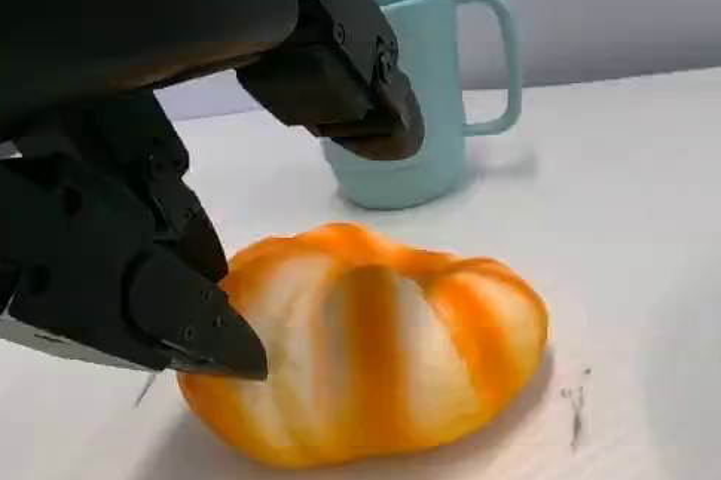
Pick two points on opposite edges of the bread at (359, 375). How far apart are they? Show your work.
Actual span ≈ 6.0 cm
Endpoints: (338, 462), (393, 241)
Apparent span = √((393 − 338)² + (462 − 241)²) = 228 px
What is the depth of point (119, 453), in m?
0.184
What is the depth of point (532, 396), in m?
0.166
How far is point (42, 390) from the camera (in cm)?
22.6
